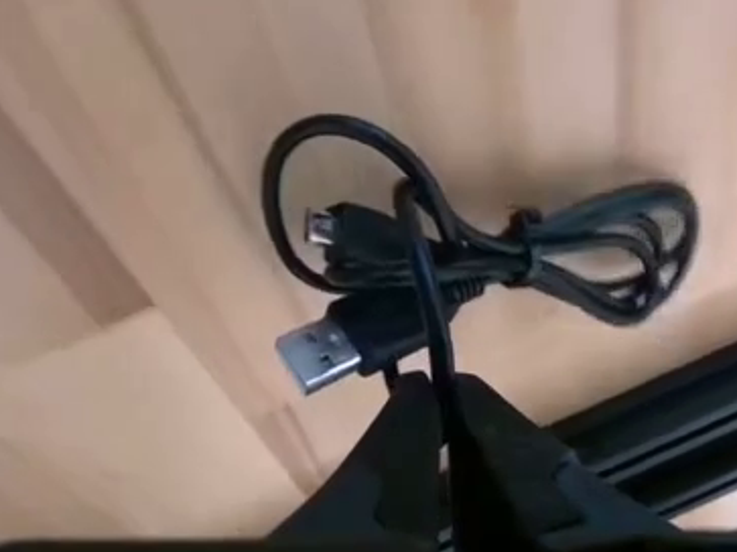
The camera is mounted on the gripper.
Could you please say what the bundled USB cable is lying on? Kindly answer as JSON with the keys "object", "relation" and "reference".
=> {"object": "bundled USB cable", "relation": "on", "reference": "wooden surface"}
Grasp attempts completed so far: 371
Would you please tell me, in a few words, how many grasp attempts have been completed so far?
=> 371 grasp attempts
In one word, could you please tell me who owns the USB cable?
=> Unknown
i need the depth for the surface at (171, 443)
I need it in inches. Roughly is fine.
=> about 7 inches
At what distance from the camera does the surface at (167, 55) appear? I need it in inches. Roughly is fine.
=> about 5 inches
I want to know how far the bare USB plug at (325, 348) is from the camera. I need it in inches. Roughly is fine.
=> about 5 inches
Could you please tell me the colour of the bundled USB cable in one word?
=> Black
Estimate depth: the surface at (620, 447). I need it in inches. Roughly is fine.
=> about 9 inches
